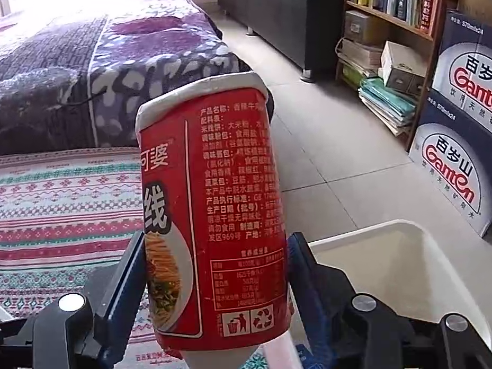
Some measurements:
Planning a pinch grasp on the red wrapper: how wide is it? 4.3cm, roughly.
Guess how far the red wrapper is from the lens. Maybe 9.3cm.
